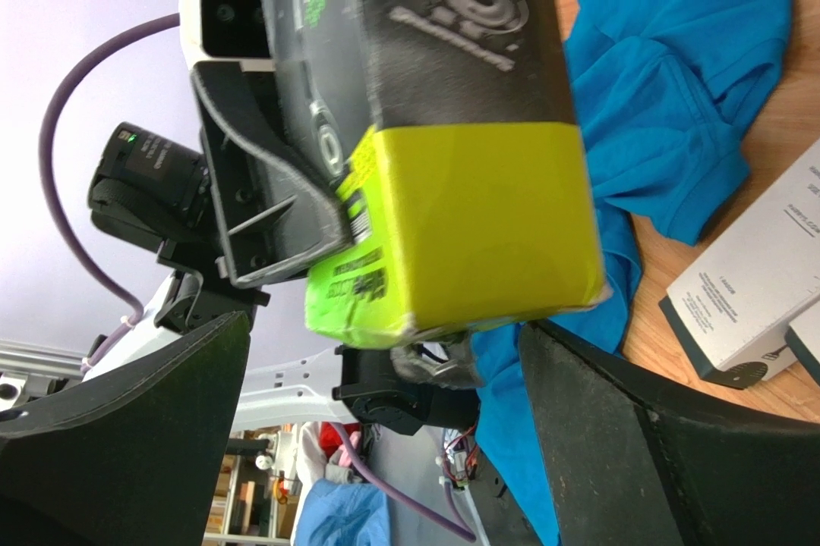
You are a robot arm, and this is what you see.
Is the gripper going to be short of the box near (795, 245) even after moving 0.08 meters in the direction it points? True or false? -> False
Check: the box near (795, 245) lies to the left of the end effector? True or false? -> False
